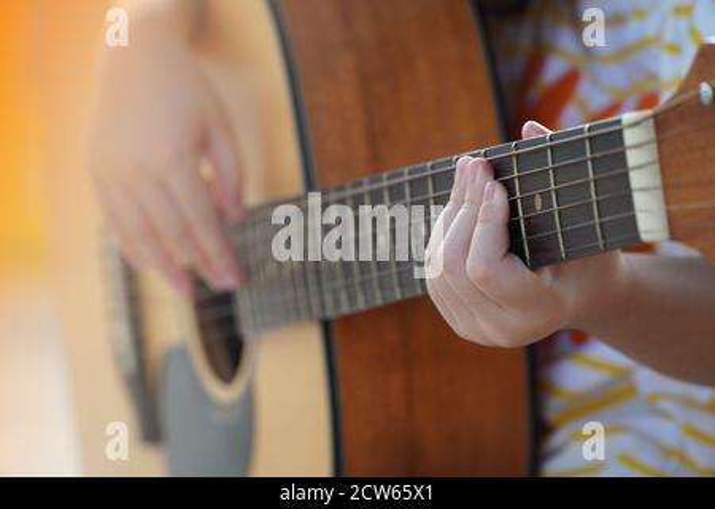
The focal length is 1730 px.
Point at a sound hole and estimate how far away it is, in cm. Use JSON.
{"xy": [218, 331], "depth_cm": 112.6}
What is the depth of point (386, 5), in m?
1.016
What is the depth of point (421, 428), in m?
1.012
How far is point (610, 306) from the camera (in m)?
0.881
